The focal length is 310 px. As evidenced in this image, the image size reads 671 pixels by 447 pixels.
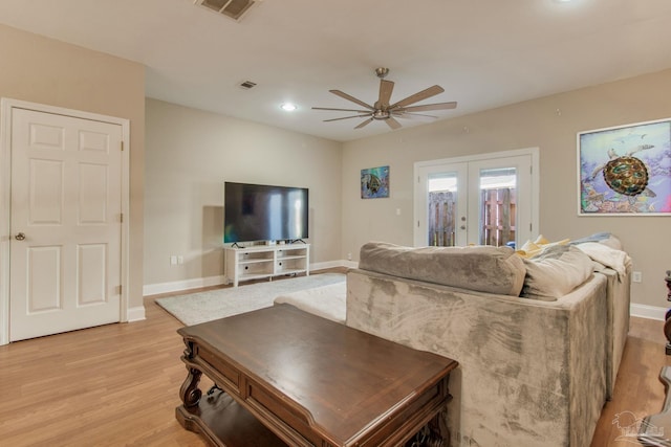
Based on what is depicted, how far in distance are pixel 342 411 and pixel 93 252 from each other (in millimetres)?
3142

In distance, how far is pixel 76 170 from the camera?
292cm

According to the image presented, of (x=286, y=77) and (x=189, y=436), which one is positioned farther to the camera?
(x=286, y=77)

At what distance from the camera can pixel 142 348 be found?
2578mm

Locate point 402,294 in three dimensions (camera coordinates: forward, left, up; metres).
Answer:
(1.49, -0.32, -0.34)

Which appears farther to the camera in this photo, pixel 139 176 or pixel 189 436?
pixel 139 176

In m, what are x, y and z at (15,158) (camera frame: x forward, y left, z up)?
(2.66, 2.71, 0.55)

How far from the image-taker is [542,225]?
4121 mm

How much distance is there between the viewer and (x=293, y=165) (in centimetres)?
584

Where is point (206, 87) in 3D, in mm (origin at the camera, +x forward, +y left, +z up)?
(3855, 1589, 1673)

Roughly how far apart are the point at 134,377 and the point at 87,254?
1515 millimetres

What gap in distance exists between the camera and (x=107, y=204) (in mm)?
3090

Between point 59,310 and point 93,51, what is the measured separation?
2.44 meters

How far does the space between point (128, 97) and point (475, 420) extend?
3.88 meters

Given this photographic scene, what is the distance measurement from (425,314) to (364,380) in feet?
1.46

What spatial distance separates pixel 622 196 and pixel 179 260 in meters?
5.61

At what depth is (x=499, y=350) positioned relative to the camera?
3.92ft

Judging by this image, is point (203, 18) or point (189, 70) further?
point (189, 70)

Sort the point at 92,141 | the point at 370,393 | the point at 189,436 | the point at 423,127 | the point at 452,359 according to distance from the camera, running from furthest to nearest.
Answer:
the point at 423,127 > the point at 92,141 > the point at 189,436 > the point at 452,359 > the point at 370,393

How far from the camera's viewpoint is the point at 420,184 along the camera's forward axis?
17.7 ft

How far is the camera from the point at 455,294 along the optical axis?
1317 millimetres

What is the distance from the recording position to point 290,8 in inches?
94.3

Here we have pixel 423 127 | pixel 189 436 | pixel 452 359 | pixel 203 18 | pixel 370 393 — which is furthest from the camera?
pixel 423 127
